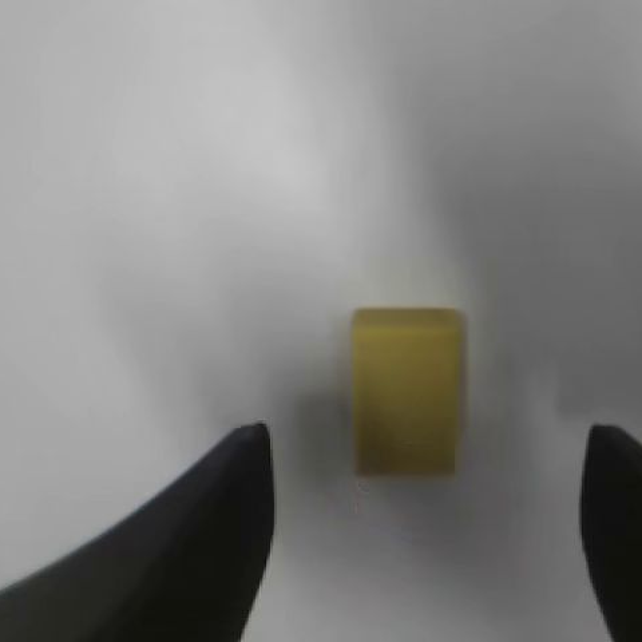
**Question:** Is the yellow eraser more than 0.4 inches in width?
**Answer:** Yes.

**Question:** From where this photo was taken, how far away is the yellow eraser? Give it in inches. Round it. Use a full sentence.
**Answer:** From where the picture was taken, the yellow eraser is about 5 inches away.

